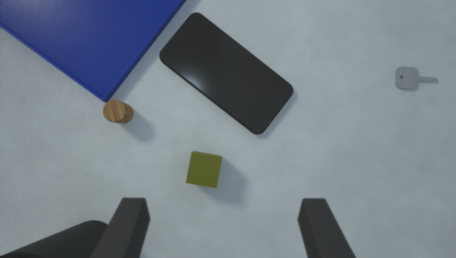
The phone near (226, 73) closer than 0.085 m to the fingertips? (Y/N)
N
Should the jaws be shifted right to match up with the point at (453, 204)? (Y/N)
Y
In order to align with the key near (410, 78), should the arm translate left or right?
right
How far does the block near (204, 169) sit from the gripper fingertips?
0.16 m
